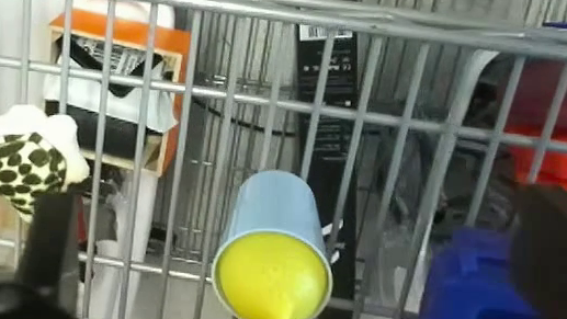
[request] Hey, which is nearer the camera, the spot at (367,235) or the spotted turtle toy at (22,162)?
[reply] The spotted turtle toy at (22,162)
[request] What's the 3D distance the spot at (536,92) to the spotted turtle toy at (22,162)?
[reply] Approximately 56.2 centimeters
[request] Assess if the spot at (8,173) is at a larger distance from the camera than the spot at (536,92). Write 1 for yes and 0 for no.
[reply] 0
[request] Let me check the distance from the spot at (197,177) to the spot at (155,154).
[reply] Approximately 33.3 centimeters
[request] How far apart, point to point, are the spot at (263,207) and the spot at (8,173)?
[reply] Approximately 11.7 centimeters
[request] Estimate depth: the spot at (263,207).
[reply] Approximately 34.4 centimeters
